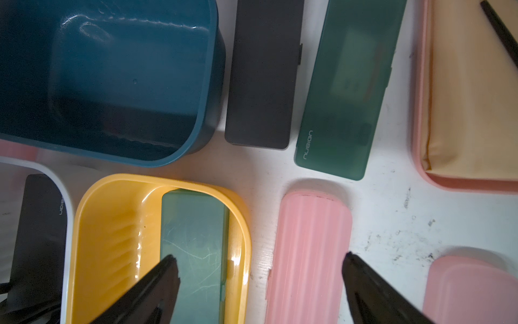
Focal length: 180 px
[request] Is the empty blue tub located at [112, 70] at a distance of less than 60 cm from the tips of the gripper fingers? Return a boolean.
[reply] true
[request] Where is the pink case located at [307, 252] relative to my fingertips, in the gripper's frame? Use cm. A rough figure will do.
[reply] 5 cm to the right, then 8 cm down, then 7 cm forward
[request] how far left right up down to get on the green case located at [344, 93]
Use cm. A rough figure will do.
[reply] 8 cm to the right, then 6 cm up
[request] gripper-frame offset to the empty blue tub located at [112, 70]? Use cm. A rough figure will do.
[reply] 18 cm to the left, then 8 cm up, then 18 cm forward
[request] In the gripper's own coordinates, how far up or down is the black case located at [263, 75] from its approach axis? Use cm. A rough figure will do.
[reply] 8 cm up
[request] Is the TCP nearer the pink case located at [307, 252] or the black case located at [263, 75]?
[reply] the pink case
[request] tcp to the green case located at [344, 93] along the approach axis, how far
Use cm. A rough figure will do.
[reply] 12 cm
